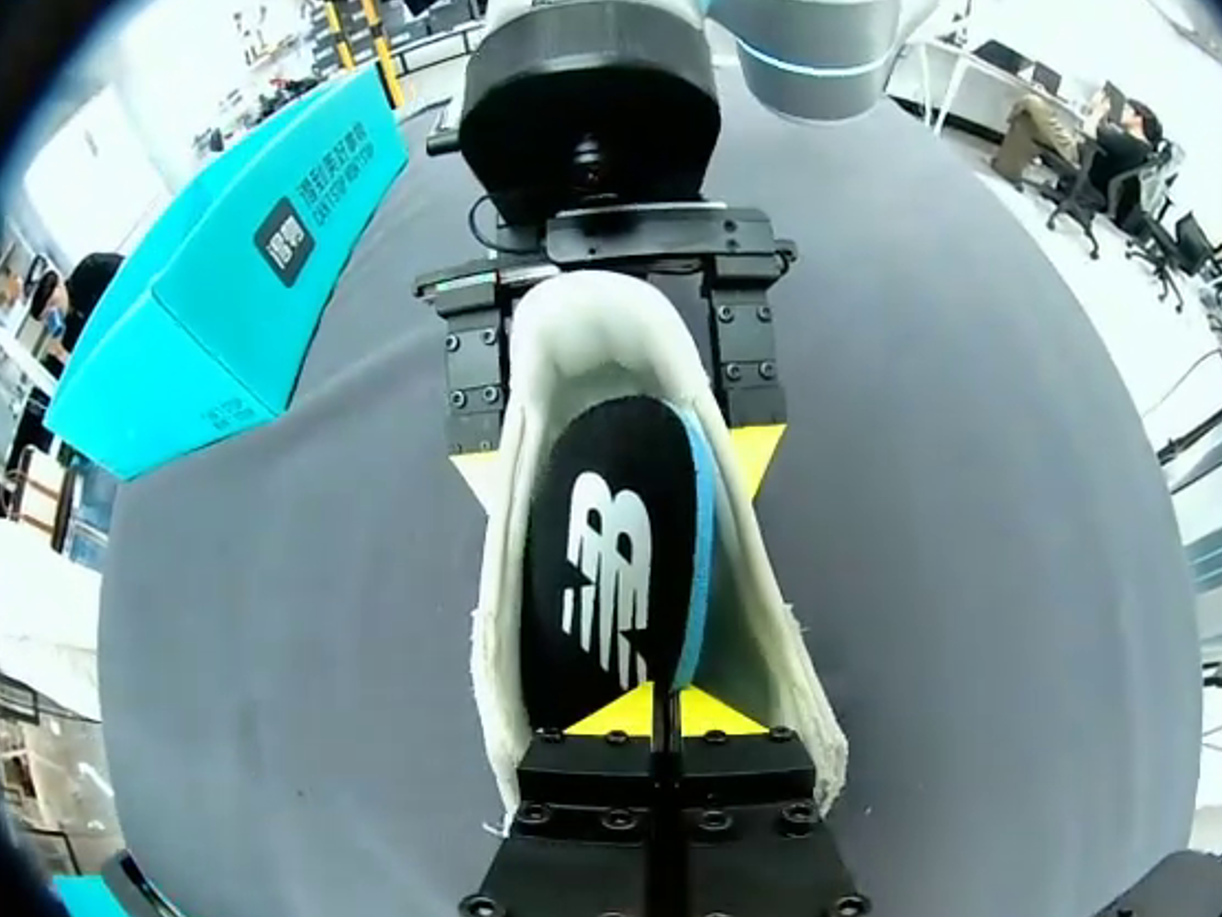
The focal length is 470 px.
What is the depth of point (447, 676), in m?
0.177
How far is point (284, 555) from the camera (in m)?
0.193
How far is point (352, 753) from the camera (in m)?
0.161
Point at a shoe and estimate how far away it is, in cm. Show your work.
Location: (607, 366)
Endpoints: (476, 623), (755, 517)
Size in the image = √((755 - 476)² + (623 - 517)²) = 298 px
Real size ≈ 7.5 cm
Distance from the camera = focal length · real size / size in the image = 470 · 7.5 / 298 = 11.8 cm
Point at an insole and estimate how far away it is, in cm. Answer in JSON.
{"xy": [651, 502], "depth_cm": 10.9}
